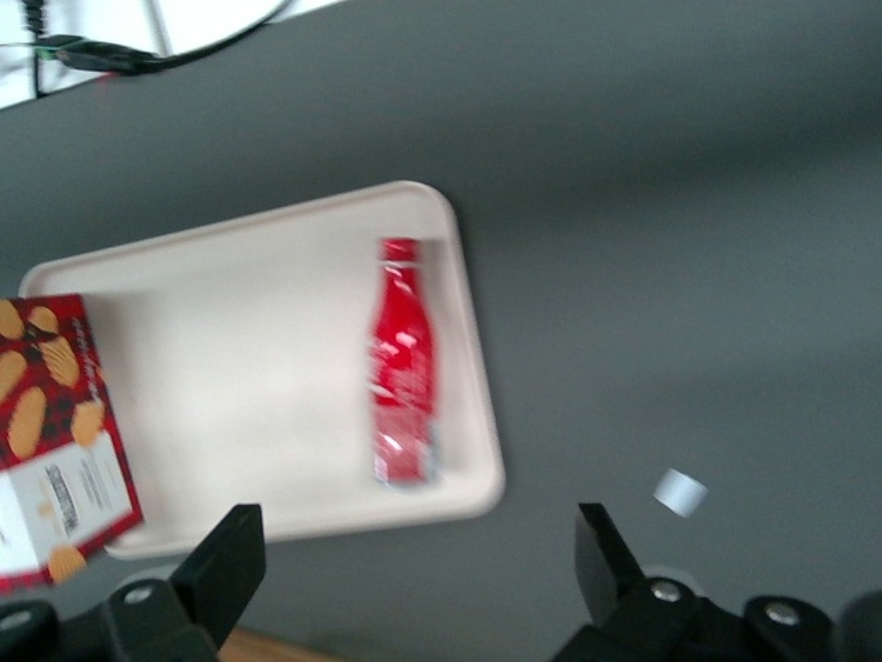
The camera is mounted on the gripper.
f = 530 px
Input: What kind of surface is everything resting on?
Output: A plain dark grey surface
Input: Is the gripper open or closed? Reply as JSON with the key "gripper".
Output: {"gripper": "open"}
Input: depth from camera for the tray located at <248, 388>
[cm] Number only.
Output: 45
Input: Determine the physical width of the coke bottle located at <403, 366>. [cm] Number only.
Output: 5
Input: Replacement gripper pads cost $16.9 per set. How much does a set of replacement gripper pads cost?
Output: A set of replacement gripper pads costs $16.9.
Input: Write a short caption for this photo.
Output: A red bottle lies on a pale tray beside a red box with pictures of biscuits on it.
